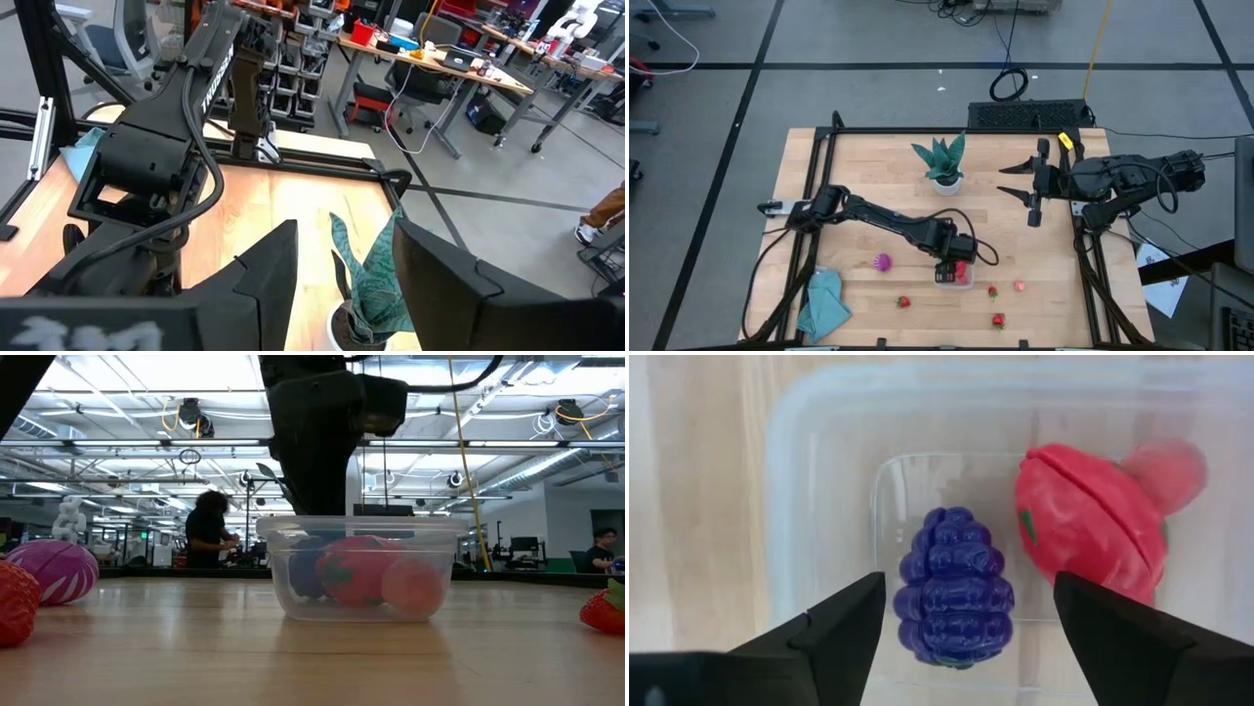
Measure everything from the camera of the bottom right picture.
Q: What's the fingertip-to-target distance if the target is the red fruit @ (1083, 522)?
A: 4.4 cm from the fingertips.
